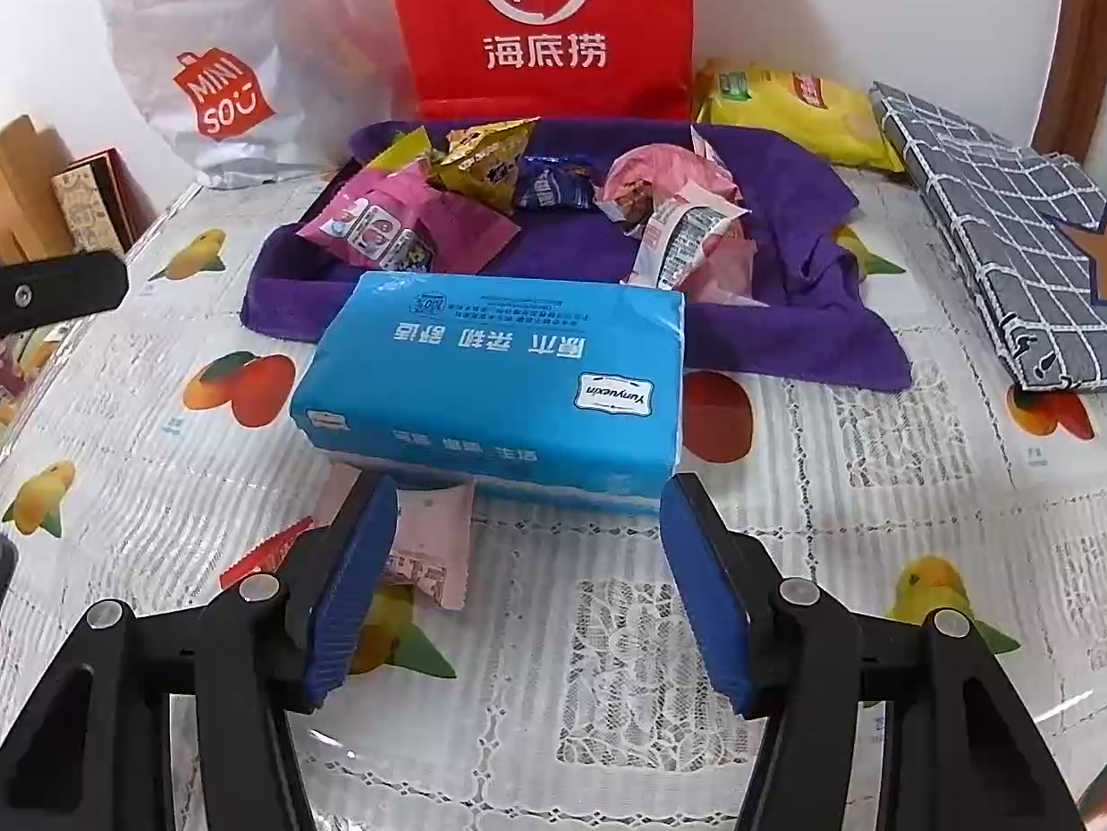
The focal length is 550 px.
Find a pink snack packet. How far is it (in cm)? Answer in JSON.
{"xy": [384, 218], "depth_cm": 28.8}
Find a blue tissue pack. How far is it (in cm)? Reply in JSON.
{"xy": [538, 388], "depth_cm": 19.9}
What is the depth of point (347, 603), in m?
0.07
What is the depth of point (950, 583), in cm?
17.0
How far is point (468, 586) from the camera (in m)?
0.21
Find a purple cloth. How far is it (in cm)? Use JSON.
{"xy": [816, 332], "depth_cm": 23.8}
